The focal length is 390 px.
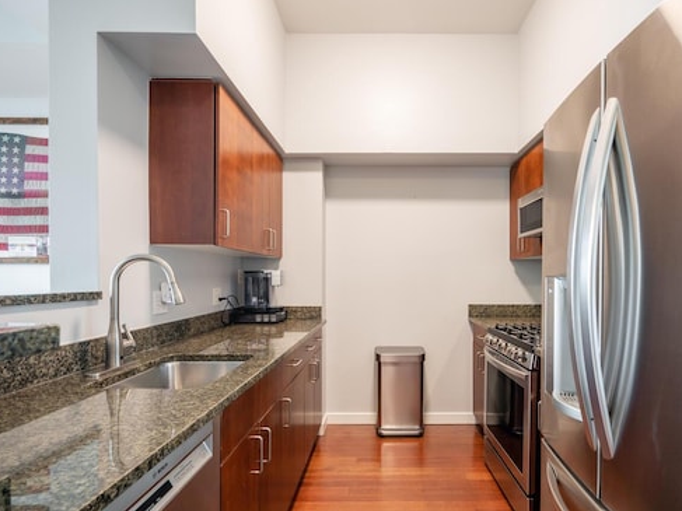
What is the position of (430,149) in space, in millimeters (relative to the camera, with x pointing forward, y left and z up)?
(3013, -713, 827)

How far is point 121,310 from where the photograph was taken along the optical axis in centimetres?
179

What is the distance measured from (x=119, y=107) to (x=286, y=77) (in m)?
1.61

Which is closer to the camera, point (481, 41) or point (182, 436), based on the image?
point (182, 436)

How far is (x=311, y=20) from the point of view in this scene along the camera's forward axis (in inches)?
119

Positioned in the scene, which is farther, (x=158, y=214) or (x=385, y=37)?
(x=385, y=37)

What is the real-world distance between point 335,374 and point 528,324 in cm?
170

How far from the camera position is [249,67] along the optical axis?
232 cm

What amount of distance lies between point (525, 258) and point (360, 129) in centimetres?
166

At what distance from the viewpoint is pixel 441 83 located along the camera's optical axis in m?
3.04

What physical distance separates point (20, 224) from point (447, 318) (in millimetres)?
3120

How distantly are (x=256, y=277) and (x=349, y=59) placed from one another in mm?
1852

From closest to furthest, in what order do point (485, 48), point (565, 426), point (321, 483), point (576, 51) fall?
1. point (565, 426)
2. point (576, 51)
3. point (321, 483)
4. point (485, 48)

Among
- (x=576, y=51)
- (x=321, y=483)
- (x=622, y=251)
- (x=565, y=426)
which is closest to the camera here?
(x=622, y=251)

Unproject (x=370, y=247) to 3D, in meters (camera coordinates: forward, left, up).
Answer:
(3.49, -0.28, 0.07)

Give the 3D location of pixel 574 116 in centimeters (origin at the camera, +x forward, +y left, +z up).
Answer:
(107, -67, 40)

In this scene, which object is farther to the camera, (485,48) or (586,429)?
(485,48)

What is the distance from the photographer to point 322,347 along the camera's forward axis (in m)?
3.34

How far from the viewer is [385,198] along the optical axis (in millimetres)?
3486

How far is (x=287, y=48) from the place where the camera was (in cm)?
319

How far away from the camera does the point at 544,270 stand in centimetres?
130

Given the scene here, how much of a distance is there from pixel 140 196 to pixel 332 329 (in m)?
2.00

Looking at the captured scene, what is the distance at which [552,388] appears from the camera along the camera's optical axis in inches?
44.9
